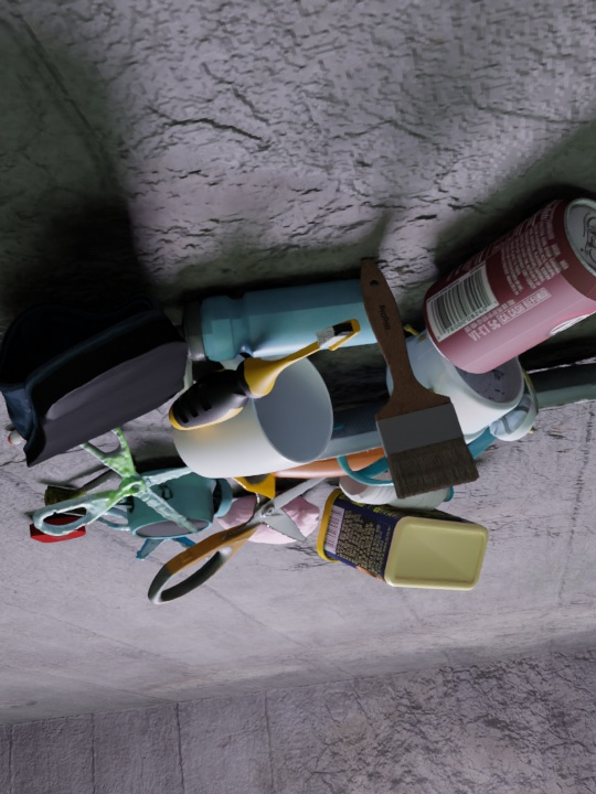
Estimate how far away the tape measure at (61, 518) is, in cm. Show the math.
Edges: (31, 538), (82, 527)
Real size across the view ≈ 5.3 cm
Size in the image = √((82 - 31)² + (538 - 527)²) = 52 px
Focal length ≈ 1010 px
Depth = focal length · real size / size in the image = 1010 · 5.3 / 52 = 102.9 cm
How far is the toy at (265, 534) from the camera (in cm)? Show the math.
Edges: (217, 519), (319, 523)
Real size across the view ≈ 10.1 cm
Size in the image = √((319 - 217)² + (523 - 519)²) = 102 px
Depth = focal length · real size / size in the image = 1010 · 10.1 / 102 = 100.0 cm
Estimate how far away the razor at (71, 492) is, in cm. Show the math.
Edges: (45, 490), (116, 473)
Real size across the view ≈ 6.6 cm
Size in the image = √((116 - 45)² + (490 - 473)²) = 73 px
Depth = focal length · real size / size in the image = 1010 · 6.6 / 73 = 91.3 cm
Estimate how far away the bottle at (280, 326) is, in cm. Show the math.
Edges: (185, 333), (365, 312)
Real size across the view ≈ 11.0 cm
Size in the image = √((365 - 185)² + (333 - 312)²) = 181 px
Depth = focal length · real size / size in the image = 1010 · 11.0 / 181 = 61.4 cm
